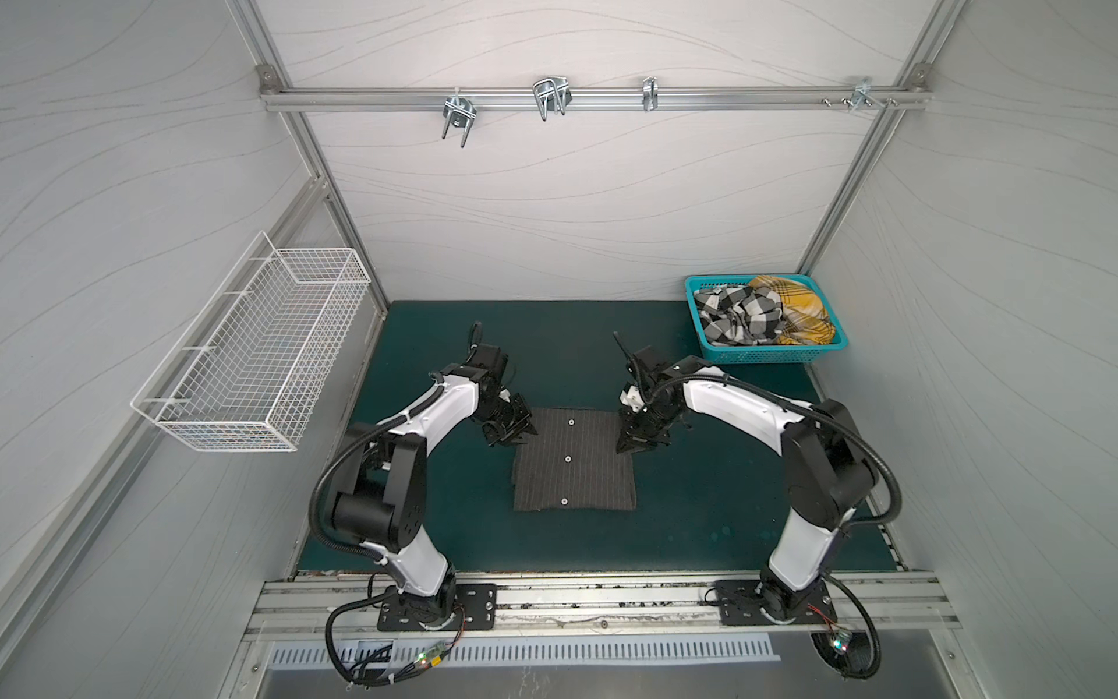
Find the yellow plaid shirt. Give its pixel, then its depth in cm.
(806, 322), 105.5 cm
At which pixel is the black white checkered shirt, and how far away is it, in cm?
(731, 314), 112.0 cm
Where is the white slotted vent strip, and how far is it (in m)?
(308, 656), 0.707 m
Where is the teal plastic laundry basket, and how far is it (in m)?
(793, 355), 1.059 m
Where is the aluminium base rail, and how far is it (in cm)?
(913, 607), 75.3 cm
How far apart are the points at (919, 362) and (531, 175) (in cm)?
87.8
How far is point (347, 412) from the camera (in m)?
1.06
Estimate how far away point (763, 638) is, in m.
0.73
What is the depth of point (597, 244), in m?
1.15
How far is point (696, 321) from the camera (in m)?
1.07
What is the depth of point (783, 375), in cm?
108.9
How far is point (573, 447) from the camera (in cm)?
90.9
